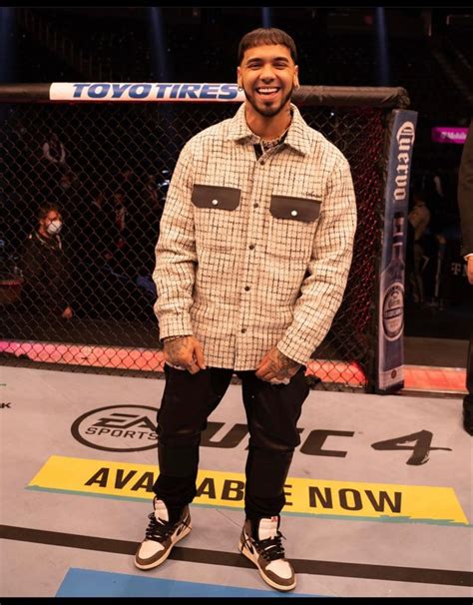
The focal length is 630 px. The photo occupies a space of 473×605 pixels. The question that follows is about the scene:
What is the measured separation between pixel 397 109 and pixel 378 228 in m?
0.56

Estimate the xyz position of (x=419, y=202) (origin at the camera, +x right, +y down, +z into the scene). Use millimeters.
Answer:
(1775, -972, 6141)

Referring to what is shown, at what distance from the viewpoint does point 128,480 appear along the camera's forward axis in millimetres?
2281

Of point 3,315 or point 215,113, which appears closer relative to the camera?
point 3,315

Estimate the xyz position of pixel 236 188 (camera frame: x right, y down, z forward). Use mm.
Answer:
(-1, -289, 1604)

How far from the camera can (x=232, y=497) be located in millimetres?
2184

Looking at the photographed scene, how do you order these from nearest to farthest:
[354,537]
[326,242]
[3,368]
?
[326,242] → [354,537] → [3,368]

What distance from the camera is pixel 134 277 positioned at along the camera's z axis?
5.30m

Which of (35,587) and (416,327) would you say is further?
(416,327)

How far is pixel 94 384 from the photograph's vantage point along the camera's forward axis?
3148 millimetres

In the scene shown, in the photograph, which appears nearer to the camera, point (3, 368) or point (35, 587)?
point (35, 587)

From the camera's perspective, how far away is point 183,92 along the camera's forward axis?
302 cm

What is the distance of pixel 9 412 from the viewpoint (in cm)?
281

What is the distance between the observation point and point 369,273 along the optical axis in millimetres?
3352

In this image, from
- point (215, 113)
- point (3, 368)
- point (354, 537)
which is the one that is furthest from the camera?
point (215, 113)

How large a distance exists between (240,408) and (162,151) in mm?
6686

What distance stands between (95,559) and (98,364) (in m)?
1.74

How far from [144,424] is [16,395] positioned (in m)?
0.70

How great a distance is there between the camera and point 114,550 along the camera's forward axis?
1894 mm

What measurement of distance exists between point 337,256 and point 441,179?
765 centimetres

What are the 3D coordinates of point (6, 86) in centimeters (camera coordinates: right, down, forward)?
(-117, -110, 322)

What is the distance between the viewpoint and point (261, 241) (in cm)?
161

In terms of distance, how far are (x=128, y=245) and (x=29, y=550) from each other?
3.70 metres
